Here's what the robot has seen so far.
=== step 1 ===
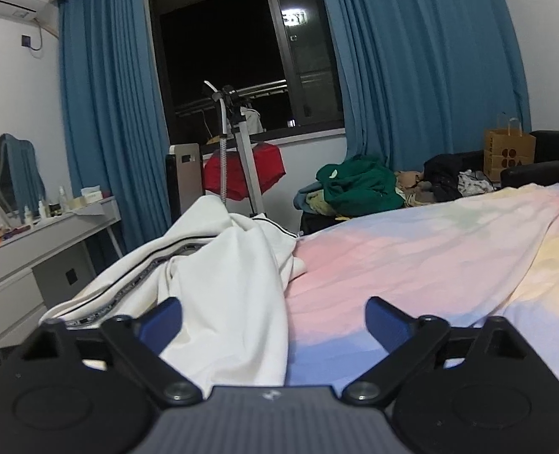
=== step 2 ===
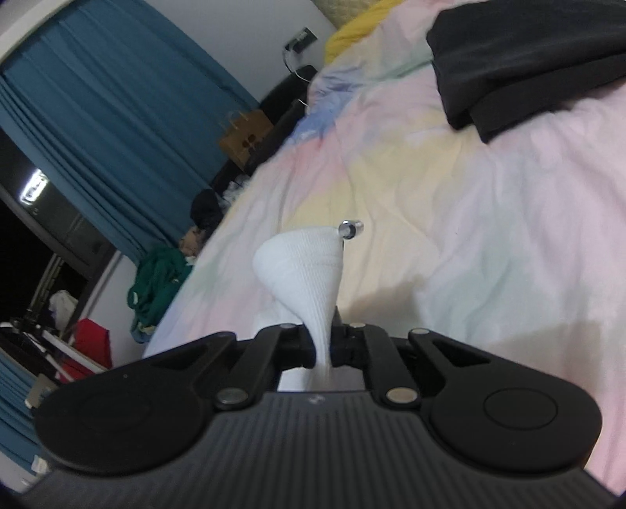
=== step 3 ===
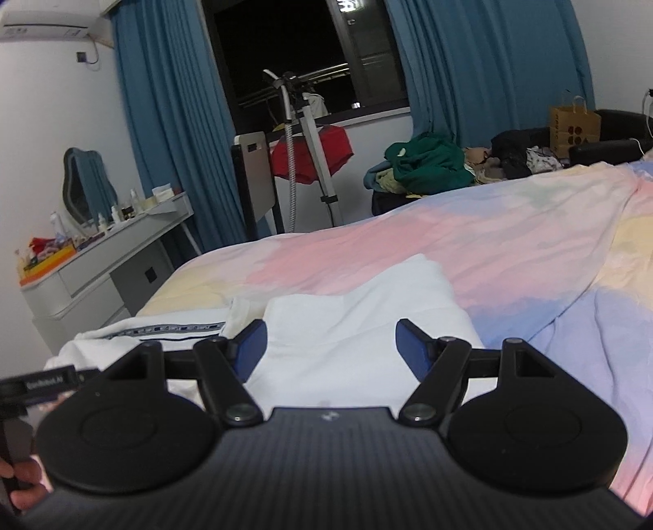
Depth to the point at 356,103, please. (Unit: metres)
1.87 m
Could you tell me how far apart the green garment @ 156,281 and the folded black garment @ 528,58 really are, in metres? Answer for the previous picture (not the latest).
1.53 m
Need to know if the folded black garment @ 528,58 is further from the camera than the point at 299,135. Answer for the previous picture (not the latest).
no
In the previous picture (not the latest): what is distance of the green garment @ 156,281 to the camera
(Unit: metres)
1.27 m
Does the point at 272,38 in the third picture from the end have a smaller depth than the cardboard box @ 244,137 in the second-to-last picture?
no
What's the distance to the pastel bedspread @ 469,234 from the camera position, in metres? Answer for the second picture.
0.25 m
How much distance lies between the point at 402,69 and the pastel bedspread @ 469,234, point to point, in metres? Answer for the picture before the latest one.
0.51 m
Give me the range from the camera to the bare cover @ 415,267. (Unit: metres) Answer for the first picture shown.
0.50 m
